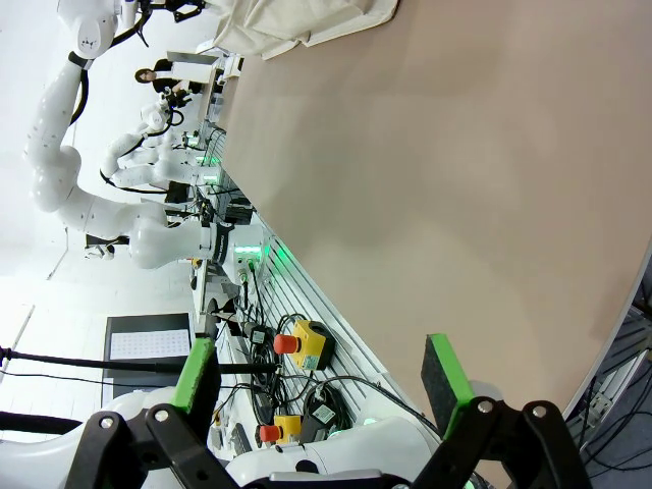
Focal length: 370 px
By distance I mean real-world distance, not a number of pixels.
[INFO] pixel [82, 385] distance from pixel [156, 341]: 227 cm
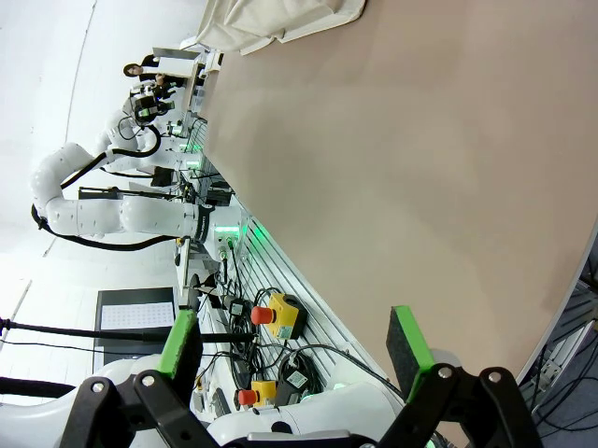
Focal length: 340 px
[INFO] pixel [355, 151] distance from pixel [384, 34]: 13 cm
